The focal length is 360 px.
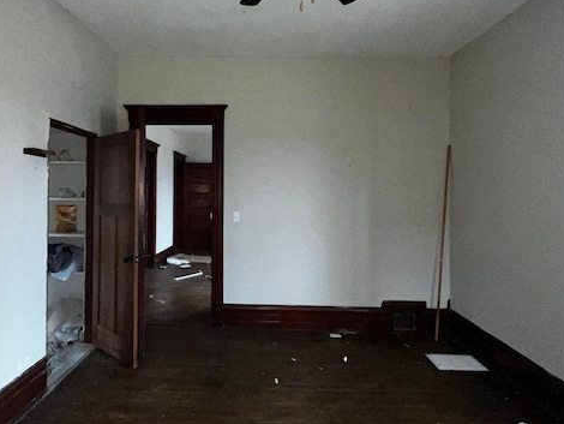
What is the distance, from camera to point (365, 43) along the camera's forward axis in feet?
10.9

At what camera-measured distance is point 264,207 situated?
3.74 meters

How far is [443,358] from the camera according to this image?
3223mm

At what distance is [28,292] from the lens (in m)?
2.33

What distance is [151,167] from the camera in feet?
20.6

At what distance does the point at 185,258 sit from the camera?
7.28 m

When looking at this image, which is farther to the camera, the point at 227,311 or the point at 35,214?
the point at 227,311

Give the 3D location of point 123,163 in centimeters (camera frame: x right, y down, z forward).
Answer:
(-131, -40, 289)

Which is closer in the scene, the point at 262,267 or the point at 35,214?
the point at 35,214

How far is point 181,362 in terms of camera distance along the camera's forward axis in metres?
2.99

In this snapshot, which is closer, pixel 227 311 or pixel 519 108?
pixel 519 108

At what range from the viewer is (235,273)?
3756 millimetres

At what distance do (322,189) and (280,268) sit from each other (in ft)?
3.02

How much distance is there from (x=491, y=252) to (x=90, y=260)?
347 cm

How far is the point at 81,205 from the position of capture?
11.5ft

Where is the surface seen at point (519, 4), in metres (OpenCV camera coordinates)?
(1.71, -1.51, 2.61)

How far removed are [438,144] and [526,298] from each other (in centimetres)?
167

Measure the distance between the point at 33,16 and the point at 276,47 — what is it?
6.51 feet

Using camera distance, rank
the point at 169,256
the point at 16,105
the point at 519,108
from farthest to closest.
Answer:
the point at 169,256, the point at 519,108, the point at 16,105

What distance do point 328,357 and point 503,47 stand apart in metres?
2.88

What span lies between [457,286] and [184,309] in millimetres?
2934

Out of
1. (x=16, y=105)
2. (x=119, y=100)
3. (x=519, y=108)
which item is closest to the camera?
(x=16, y=105)

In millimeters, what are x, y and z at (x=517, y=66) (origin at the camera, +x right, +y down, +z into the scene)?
(1737, -1081, 2703)
